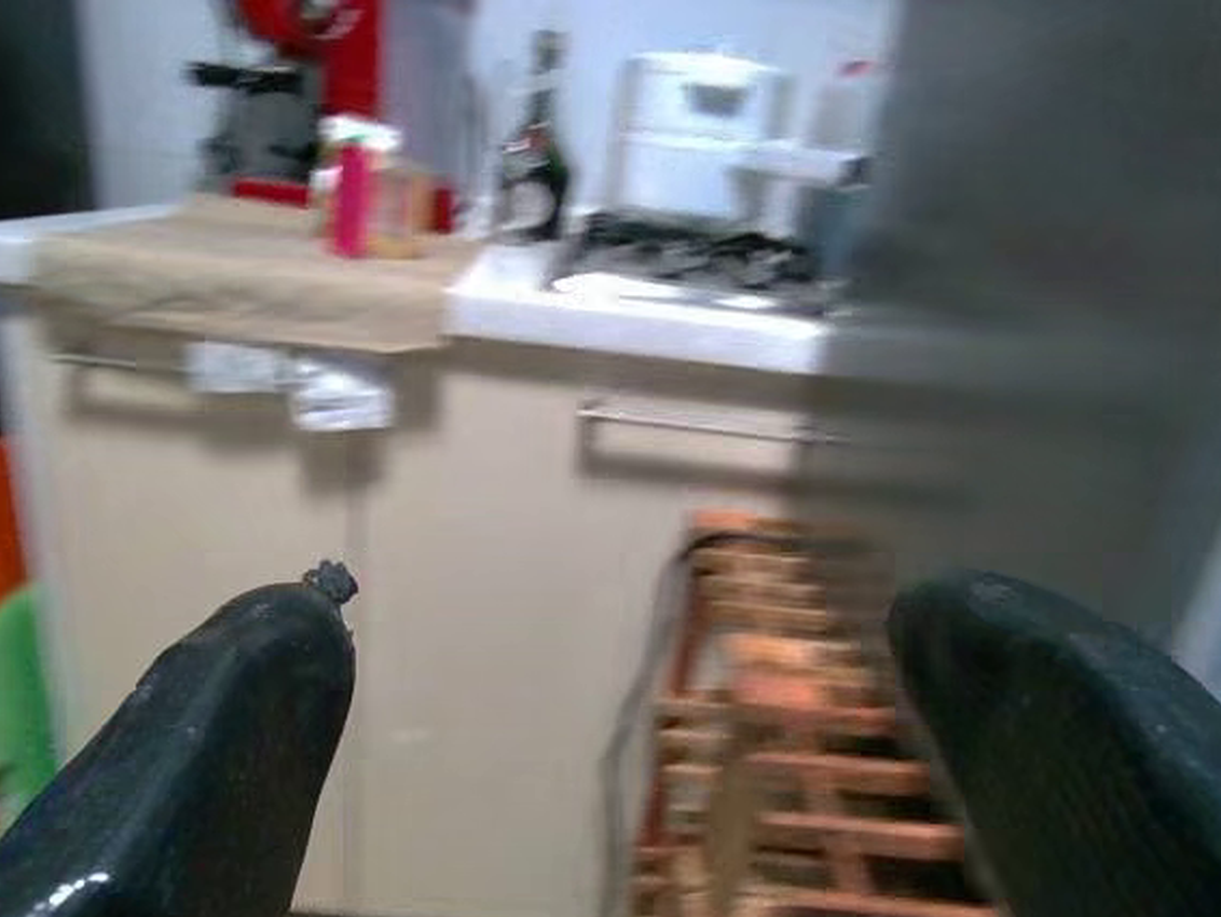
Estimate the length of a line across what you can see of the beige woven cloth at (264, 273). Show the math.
Actual size ≈ 31.3 cm
Opposite edges: (38, 246), (441, 295)
Size in pixels = √((441 − 38)² + (295 − 246)²) = 406 px
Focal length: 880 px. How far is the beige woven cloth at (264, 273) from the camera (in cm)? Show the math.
Depth = focal length × actual size ÷ size in pixels = 880 × 31.3 ÷ 406 = 67.8 cm
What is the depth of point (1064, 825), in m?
0.07
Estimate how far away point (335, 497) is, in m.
0.75
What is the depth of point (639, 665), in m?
0.82
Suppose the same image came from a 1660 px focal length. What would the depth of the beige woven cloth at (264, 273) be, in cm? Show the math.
Depth = focal length × actual size ÷ size in pixels = 1660 × 31.3 ÷ 406 = 128.0 cm
